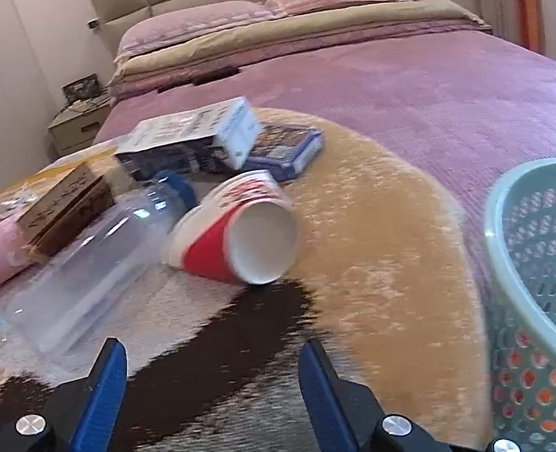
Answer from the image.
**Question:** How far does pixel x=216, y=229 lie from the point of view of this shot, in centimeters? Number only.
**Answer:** 21.9

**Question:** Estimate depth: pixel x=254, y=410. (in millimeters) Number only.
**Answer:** 168

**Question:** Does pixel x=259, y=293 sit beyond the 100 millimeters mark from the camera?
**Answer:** yes

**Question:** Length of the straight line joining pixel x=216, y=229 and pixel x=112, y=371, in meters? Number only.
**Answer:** 0.129

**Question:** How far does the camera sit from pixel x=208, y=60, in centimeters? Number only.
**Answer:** 145.0

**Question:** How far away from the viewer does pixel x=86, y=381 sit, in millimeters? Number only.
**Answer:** 86

